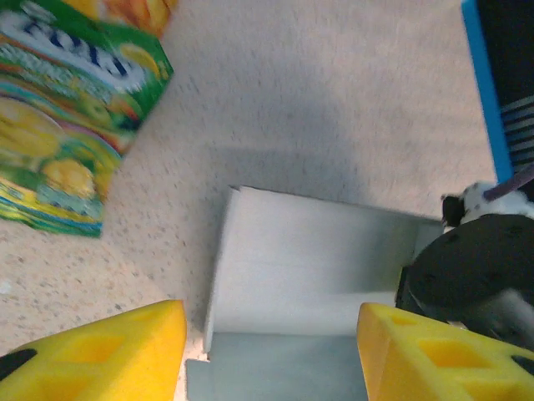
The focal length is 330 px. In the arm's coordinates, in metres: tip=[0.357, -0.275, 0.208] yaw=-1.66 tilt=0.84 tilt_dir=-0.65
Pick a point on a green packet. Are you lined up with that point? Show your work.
Green packet: at (82, 79)
Going straight down, the gripper lands at: (148, 287)
Gap right in the image ≈ -0.063 m
Gap up in the image ≈ 0.143 m
Image right, in the arm's axes = (cos(yaw), sin(yaw)) = (cos(-1.66), sin(-1.66)) = (-0.089, -0.996)
Image up, in the arm's axes = (-sin(yaw), cos(yaw)) = (0.996, -0.089)
Move = gap right × image right + gap up × image up = -0.063 × (-0.089, -0.996) + 0.143 × (0.996, -0.089) = (0.148, 0.050) m
Target = tip + move = (0.357, -0.275) + (0.148, 0.050) = (0.505, -0.225) m
Distance to move = √(0.148² + 0.050²) = 0.156 m
Lined up (within 0.02 m)? 0.156 ≥ 0.02, so no
